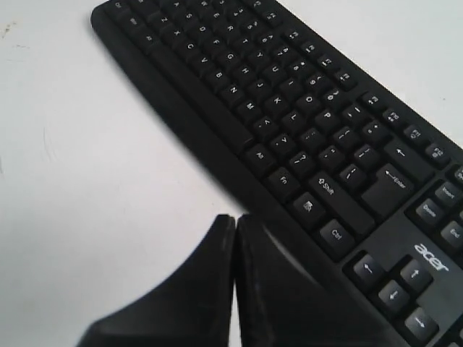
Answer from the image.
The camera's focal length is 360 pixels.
Question: Should the end effector go left or right so it's aligned with the keyboard at x=348, y=176?
Answer: Right

Question: Would the gripper still be short of the keyboard at x=348, y=176 after advancing 10 inches in the direction it points?
Answer: No

